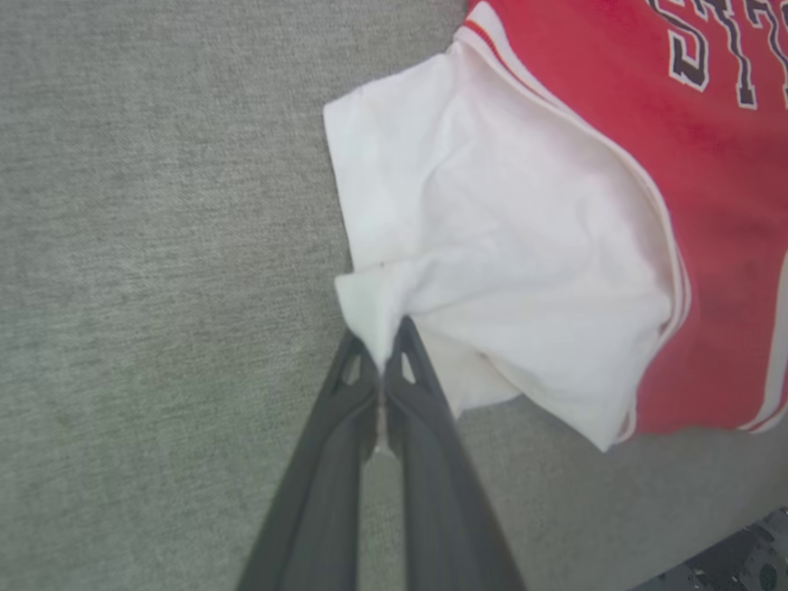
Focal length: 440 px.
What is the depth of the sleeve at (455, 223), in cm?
14.3
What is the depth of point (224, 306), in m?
0.13
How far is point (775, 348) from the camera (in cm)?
16.2
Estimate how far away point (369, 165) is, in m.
0.14
